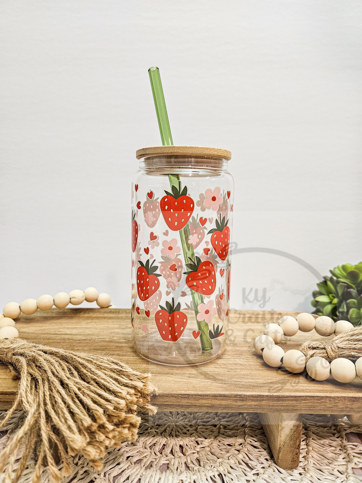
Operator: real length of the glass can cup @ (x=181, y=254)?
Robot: Somewhere around 151 millimeters.
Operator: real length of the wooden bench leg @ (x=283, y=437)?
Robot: Somewhere around 37 millimeters.
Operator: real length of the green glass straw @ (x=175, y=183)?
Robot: Somewhere around 207 millimeters.
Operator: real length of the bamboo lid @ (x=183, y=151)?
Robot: Somewhere around 62 millimeters.
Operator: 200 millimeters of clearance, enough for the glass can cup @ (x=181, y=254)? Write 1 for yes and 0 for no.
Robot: 1
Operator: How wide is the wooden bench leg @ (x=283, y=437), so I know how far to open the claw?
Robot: Something like 22 millimeters.
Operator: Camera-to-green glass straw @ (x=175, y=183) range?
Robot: Estimated at 341 millimeters.
